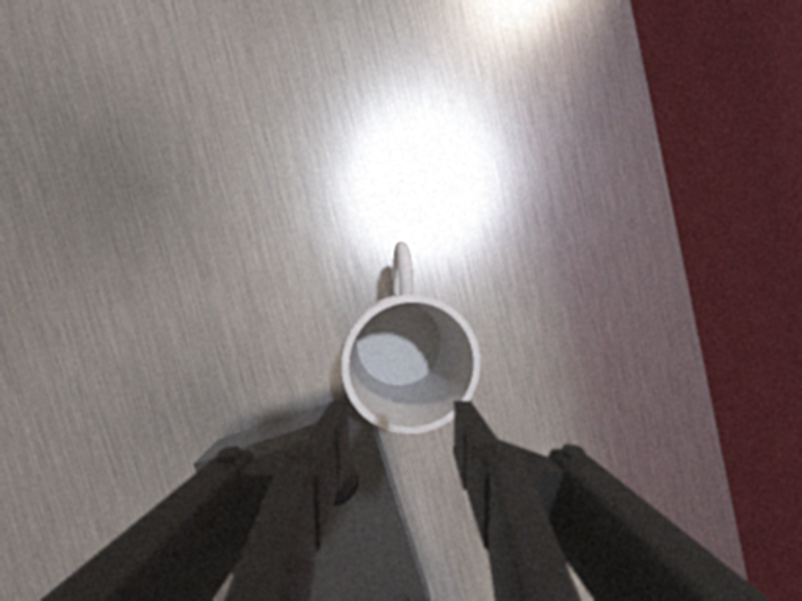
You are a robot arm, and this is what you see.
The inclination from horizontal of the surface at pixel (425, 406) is 89°.
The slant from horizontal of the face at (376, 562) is 0°.
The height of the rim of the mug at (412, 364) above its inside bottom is 8.6 centimetres.
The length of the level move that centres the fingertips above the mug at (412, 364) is 1.8 centimetres.
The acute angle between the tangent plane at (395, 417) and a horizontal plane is 89°.
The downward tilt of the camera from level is 84°.
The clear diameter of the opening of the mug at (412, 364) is 8.0 centimetres.
